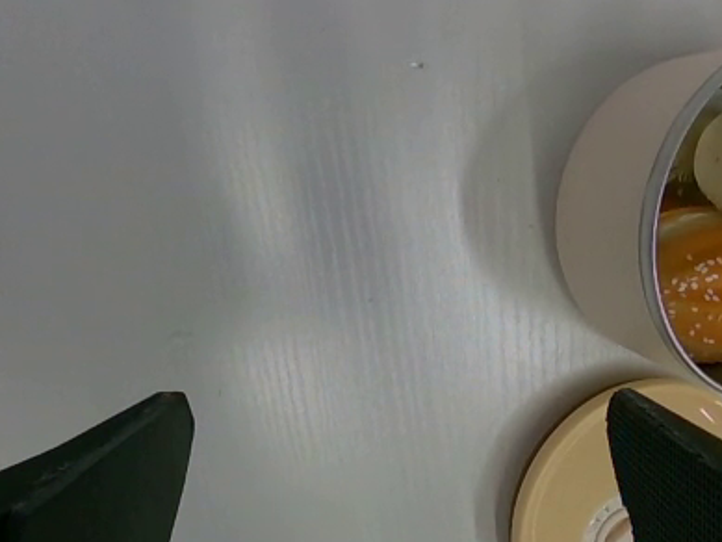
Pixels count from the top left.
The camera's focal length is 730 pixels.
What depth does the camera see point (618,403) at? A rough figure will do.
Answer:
Approximately 14 centimeters
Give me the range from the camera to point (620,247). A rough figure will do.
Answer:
Approximately 22 centimeters
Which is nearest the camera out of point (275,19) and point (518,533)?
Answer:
Point (275,19)
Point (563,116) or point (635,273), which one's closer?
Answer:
Point (635,273)
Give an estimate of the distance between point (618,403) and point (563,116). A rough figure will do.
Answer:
Approximately 15 centimeters
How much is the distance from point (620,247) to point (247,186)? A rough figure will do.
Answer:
Approximately 12 centimeters
